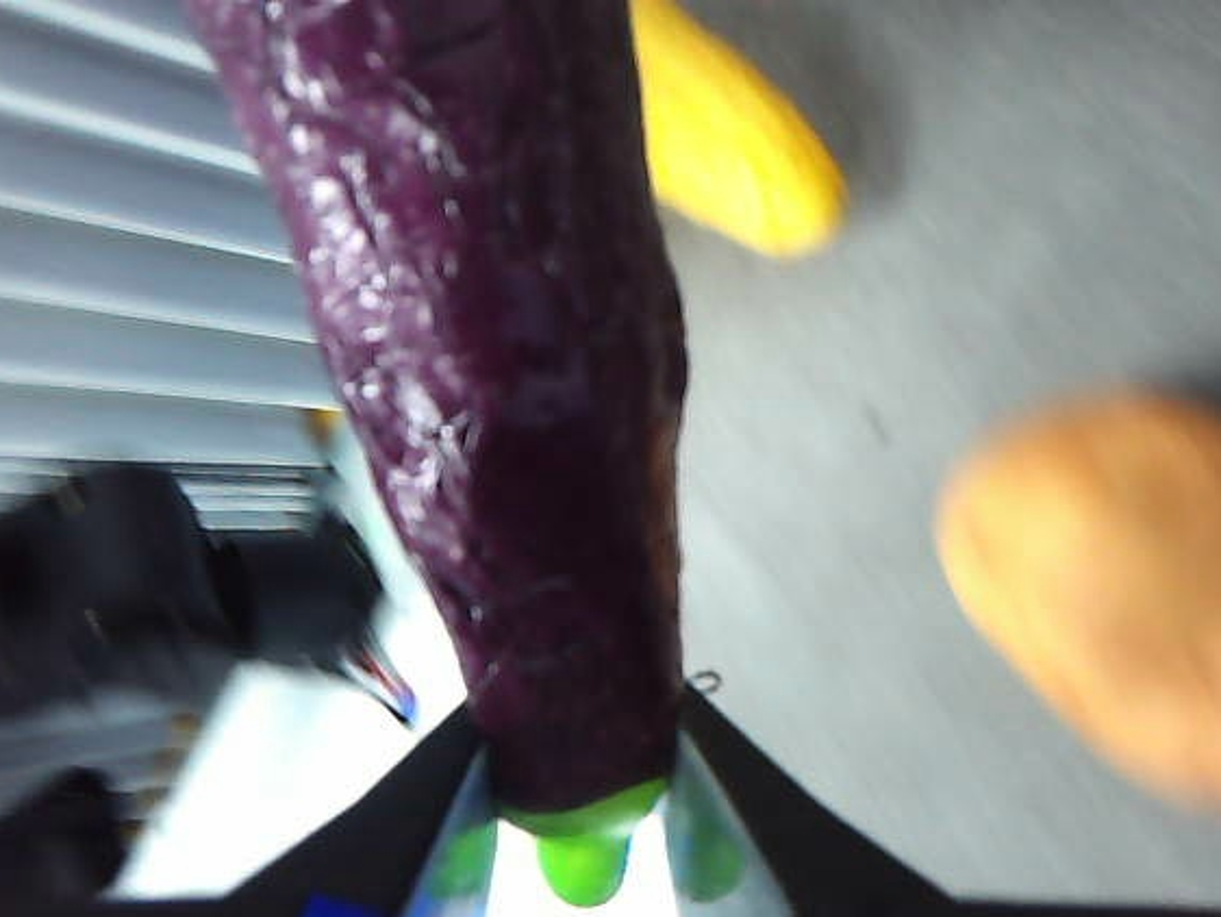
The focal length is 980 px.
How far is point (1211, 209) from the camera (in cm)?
20.7
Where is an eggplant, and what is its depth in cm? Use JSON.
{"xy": [448, 146], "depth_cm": 8.0}
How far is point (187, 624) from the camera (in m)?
0.352
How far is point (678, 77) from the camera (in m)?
0.262
